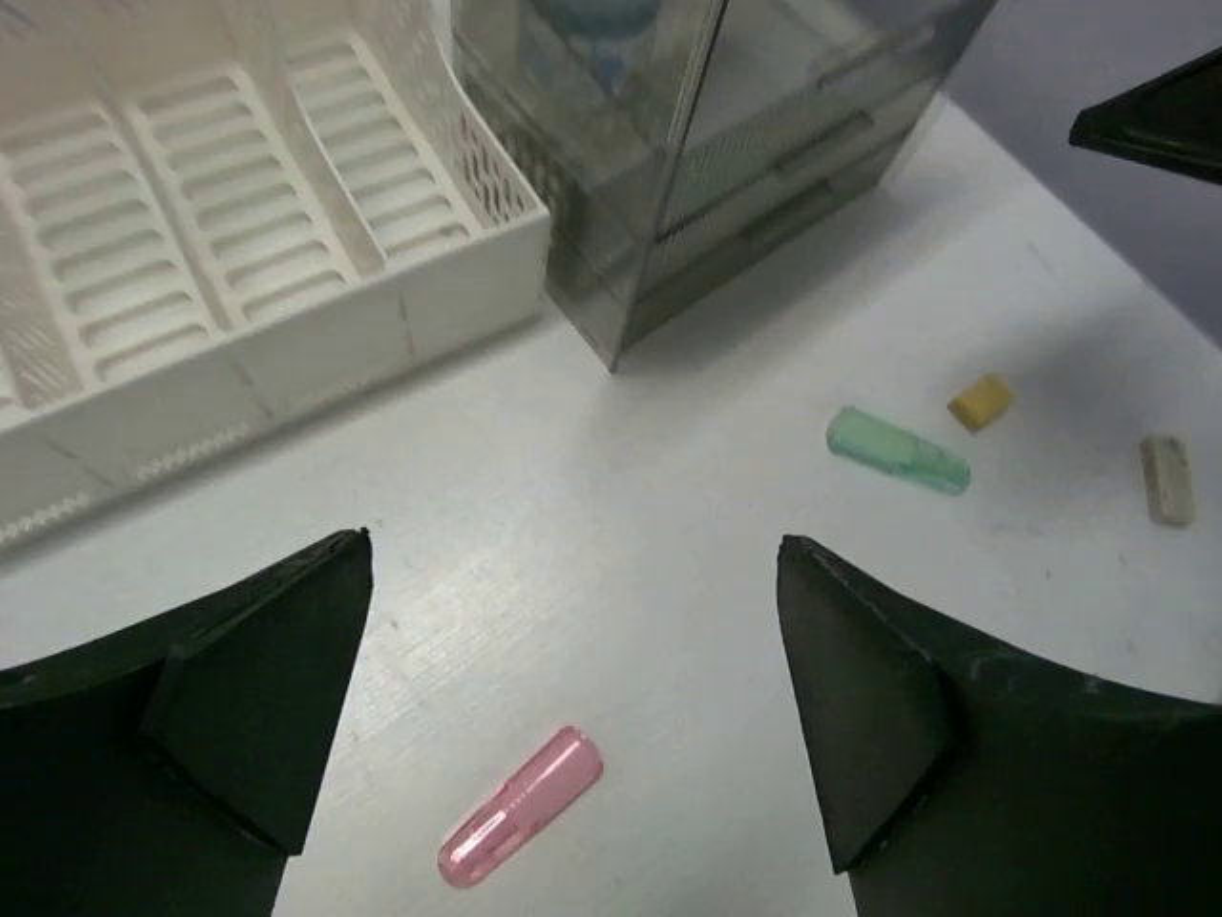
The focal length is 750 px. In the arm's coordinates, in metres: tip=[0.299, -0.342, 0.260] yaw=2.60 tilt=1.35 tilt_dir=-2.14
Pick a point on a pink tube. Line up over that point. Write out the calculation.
Pink tube: pixel (566, 765)
Where the gripper would land: (525, 720)
Gap right in the picture ~ 0.020 m
Gap up in the picture ~ -0.021 m
Picture right, in the arm's axes = (cos(yaw), sin(yaw)) = (cos(2.60), sin(2.60)) = (-0.857, 0.516)
Picture up, in the arm's axes = (-sin(yaw), cos(yaw)) = (-0.516, -0.857)
Move = gap right * picture right + gap up * picture up = 0.020 * (-0.857, 0.516) + (-0.021) * (-0.516, -0.857) = (-0.006, 0.028) m
Target = tip + move = (0.299, -0.342) + (-0.006, 0.028) = (0.293, -0.314) m
Length of the move = sqrt((-0.006)**2 + 0.028**2) = 0.029 m
Lined up already (within 0.02 m)? 0.029 >= 0.02, so no
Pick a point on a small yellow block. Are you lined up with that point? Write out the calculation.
Small yellow block: pixel (982, 402)
Where the gripper would land: (525, 720)
Gap right in the picture ~ 0.265 m
Gap up in the picture ~ 0.184 m
Picture right, in the arm's axes = (cos(yaw), sin(yaw)) = (cos(2.60), sin(2.60)) = (-0.857, 0.516)
Picture up, in the arm's axes = (-sin(yaw), cos(yaw)) = (-0.516, -0.857)
Move = gap right * picture right + gap up * picture up = 0.265 * (-0.857, 0.516) + 0.184 * (-0.516, -0.857) = (-0.322, -0.021) m
Target = tip + move = (0.299, -0.342) + (-0.322, -0.021) = (-0.023, -0.363) m
Length of the move = sqrt((-0.322)**2 + (-0.021)**2) = 0.323 m
Lined up (within 0.02 m)? 0.323 >= 0.02, so no
